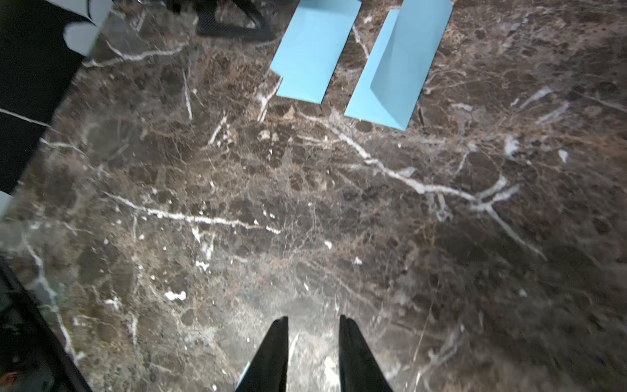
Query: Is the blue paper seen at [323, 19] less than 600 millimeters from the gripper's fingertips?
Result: Yes.
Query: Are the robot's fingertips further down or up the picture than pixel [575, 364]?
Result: Up.
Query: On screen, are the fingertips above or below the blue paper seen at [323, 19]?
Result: Below.
